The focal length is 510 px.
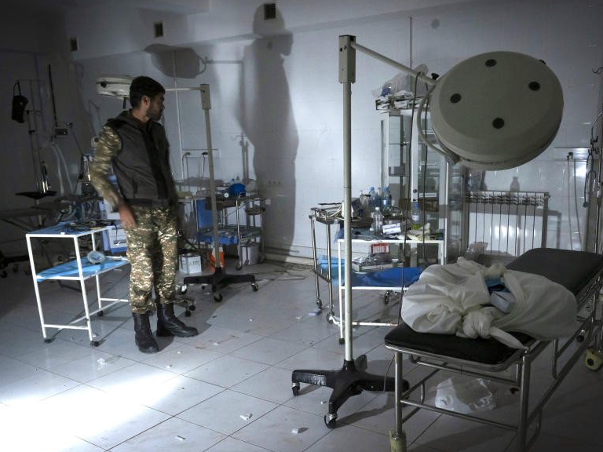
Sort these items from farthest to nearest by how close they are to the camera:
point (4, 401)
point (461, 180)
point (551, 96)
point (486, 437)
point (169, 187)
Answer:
point (461, 180) > point (169, 187) > point (4, 401) > point (486, 437) > point (551, 96)

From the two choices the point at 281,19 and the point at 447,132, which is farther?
the point at 281,19

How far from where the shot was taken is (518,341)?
1.82m

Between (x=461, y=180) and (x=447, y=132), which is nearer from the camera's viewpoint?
(x=447, y=132)

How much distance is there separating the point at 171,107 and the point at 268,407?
200 inches

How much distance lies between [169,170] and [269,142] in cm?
248

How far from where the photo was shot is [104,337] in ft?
13.2

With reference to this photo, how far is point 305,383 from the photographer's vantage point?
9.80 feet

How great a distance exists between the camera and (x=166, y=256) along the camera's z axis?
150 inches

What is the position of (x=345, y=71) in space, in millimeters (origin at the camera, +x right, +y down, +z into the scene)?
(212, -751, 2441)

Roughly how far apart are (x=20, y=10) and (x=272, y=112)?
4136mm

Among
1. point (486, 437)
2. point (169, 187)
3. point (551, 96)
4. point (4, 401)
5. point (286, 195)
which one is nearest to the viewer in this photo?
point (551, 96)

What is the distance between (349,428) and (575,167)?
10.2ft

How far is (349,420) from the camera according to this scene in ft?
8.72

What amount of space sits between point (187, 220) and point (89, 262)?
3.23 meters

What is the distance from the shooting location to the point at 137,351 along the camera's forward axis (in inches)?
147

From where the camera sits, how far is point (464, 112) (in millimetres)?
1670

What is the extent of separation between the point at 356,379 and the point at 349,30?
3855mm

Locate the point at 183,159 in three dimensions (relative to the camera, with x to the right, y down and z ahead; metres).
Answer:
(-1.59, -0.90, 6.93)

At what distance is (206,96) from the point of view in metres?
4.68

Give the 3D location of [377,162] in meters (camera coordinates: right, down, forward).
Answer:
(0.81, -0.67, 5.35)

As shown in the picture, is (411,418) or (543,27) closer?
(411,418)

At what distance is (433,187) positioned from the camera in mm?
4683
